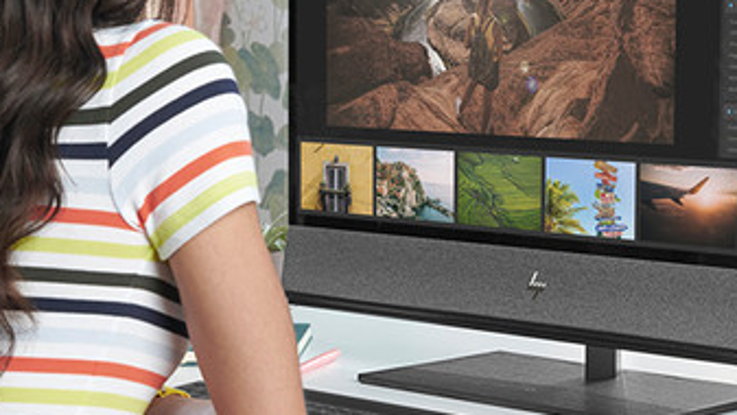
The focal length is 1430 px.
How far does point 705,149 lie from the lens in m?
1.32

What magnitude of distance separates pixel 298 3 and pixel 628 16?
0.43 metres

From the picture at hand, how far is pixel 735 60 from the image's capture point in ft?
4.23

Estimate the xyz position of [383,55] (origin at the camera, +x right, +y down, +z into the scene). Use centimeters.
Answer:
(2, -17, 155)

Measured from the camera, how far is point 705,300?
1.34 metres

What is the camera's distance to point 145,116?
0.93 m

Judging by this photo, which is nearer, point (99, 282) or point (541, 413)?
point (99, 282)

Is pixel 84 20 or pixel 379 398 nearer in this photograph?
pixel 84 20

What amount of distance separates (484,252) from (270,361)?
0.55 meters

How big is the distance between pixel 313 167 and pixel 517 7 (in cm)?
33

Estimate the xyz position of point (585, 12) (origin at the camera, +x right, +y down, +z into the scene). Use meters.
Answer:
(0.21, -0.19, 1.38)

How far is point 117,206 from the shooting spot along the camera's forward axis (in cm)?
94

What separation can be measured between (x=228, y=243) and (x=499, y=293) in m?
0.59

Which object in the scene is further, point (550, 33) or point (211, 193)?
point (550, 33)

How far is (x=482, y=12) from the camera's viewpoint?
57.2 inches

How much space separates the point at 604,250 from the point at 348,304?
326mm

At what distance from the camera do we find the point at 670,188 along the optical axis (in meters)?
1.35

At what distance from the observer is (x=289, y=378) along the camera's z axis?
99 centimetres

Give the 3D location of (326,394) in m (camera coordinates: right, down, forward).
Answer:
(-0.04, 0.18, 1.40)

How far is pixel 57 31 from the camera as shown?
952 millimetres

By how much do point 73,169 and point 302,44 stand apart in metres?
0.72
